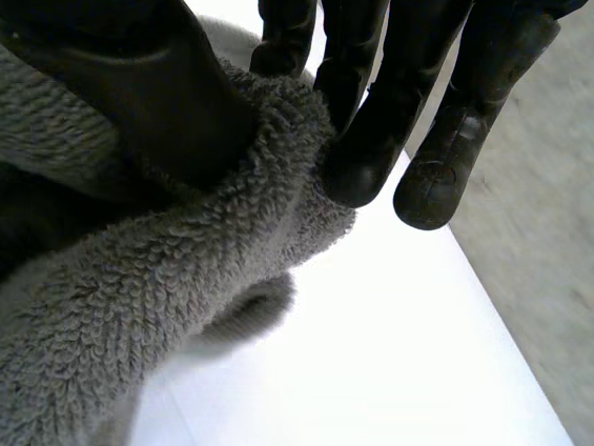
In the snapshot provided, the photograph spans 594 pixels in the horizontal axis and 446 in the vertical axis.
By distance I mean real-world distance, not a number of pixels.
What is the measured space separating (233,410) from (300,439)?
49 millimetres

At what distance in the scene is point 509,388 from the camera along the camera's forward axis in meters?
0.510

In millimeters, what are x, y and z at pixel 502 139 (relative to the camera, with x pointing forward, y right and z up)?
(589, 292, 119)

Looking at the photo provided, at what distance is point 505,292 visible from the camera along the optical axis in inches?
24.46

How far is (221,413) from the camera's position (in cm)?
20.9

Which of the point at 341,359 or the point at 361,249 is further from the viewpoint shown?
the point at 361,249

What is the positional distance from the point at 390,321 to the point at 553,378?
1.317 ft

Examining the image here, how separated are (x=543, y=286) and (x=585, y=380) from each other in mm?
144

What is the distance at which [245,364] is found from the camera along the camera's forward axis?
23.4 centimetres

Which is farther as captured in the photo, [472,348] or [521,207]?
[521,207]

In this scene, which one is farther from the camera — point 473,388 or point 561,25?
point 561,25

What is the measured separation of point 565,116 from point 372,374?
45.4cm

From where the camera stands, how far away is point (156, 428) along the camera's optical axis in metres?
0.183

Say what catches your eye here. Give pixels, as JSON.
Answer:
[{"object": "towel", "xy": [122, 329]}]

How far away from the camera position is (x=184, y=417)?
0.639 ft

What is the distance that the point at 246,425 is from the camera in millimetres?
216

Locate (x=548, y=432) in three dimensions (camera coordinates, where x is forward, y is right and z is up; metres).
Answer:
(0.544, 0.336, -0.280)

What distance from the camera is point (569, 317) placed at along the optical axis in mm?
579
